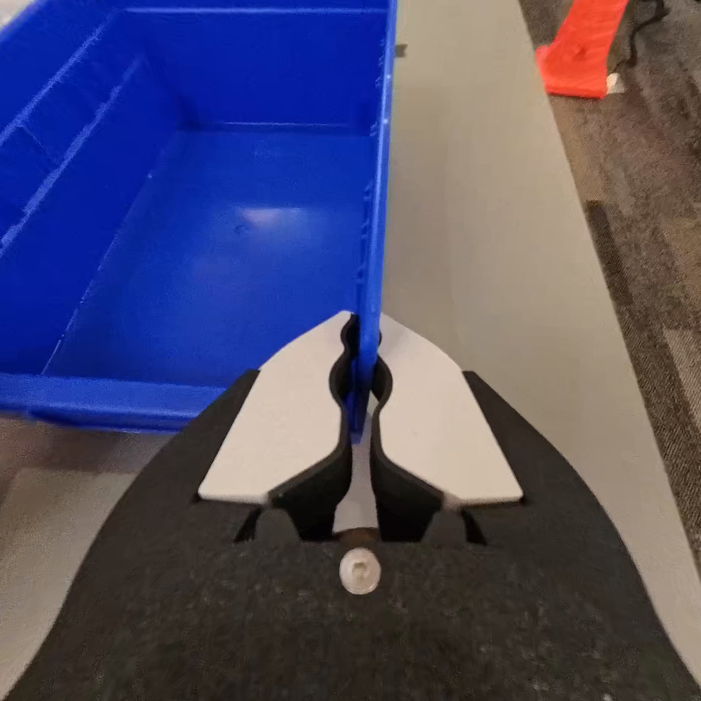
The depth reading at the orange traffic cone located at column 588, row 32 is 1192 mm.
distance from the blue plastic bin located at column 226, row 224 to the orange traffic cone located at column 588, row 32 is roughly 1774 mm
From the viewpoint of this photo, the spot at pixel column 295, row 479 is 67 mm away.
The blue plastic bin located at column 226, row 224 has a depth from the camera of 249 mm.
